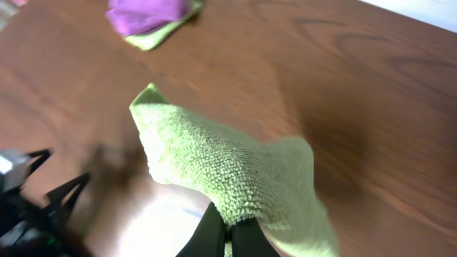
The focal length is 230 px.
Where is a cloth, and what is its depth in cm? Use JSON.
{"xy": [137, 16], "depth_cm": 48.8}
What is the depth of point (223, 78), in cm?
48.6
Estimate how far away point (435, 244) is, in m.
0.349
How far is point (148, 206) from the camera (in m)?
0.444
